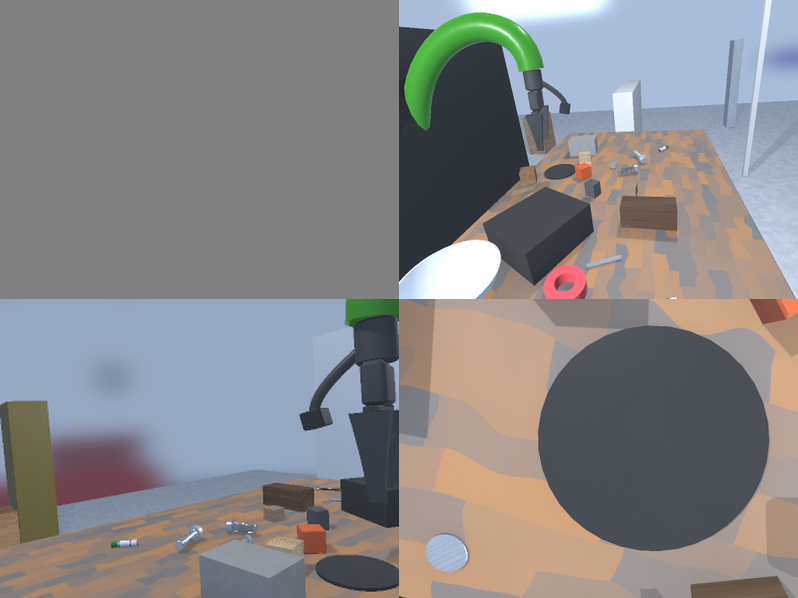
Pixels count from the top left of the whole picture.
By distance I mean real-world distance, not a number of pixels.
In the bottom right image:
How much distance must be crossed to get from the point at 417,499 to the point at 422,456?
2.1cm

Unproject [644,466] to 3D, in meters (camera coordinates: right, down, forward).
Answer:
(0.021, 0.008, 0.185)

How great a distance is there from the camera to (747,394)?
0.564 feet

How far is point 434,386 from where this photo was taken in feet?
0.64

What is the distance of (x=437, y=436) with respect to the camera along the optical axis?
0.653 feet

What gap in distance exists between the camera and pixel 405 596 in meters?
0.22

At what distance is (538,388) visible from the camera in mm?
188

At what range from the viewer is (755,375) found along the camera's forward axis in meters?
0.17

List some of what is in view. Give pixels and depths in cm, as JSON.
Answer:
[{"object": "coin", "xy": [447, 552], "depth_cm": 21.0}, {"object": "coaster", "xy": [653, 438], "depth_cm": 18.2}]

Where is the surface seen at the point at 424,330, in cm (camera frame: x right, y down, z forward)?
(-7.2, -4.9, 18.9)

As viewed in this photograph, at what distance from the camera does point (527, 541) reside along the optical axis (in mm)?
206

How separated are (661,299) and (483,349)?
0.255 feet

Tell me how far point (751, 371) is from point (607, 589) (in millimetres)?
123

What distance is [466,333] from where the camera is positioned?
18.7cm
